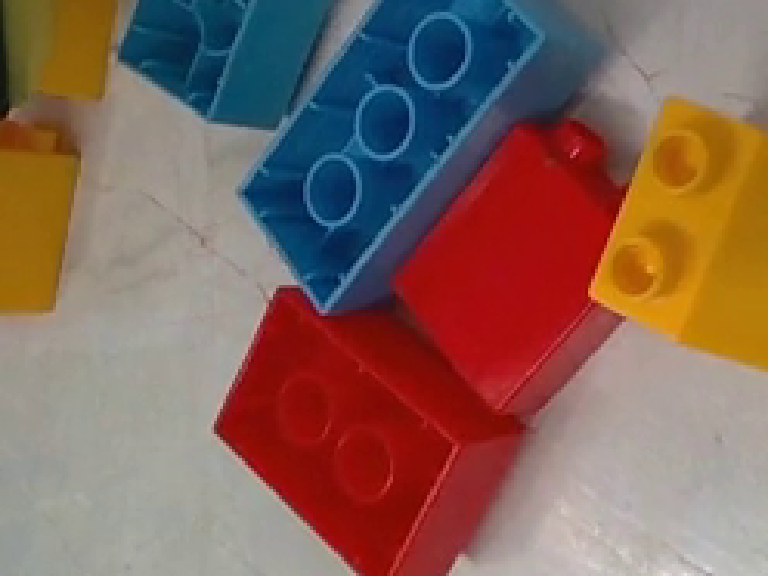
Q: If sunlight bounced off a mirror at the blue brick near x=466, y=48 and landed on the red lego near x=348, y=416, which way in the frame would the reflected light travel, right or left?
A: left
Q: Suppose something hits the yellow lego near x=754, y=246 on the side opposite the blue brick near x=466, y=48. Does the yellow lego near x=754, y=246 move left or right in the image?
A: left
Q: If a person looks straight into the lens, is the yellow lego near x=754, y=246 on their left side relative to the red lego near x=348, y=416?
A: yes
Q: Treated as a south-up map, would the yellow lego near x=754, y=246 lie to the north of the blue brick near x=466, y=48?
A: yes
